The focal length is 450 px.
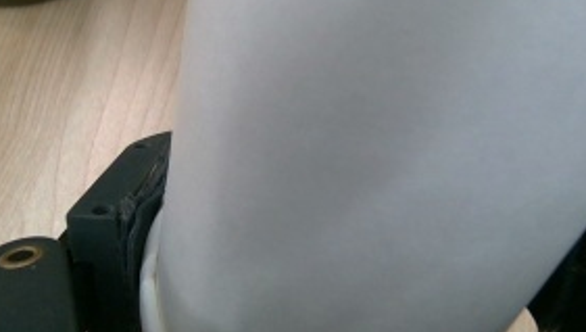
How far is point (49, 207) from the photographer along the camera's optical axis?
0.543 ft

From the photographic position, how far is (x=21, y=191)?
165 mm

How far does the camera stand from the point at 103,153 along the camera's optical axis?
173mm

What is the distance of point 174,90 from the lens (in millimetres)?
184

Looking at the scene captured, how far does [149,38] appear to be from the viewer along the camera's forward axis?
186mm

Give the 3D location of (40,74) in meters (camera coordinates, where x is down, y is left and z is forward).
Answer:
(-0.036, 0.100, 0.174)

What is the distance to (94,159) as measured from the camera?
172mm

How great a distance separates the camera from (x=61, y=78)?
17.6 cm

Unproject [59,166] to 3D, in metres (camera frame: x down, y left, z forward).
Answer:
(0.000, 0.089, 0.169)

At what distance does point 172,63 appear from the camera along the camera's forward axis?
0.610ft

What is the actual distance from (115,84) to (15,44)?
42 mm

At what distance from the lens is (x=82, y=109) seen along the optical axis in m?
0.175

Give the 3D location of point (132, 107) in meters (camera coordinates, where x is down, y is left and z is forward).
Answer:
(-0.024, 0.065, 0.179)

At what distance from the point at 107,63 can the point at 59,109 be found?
2.6cm
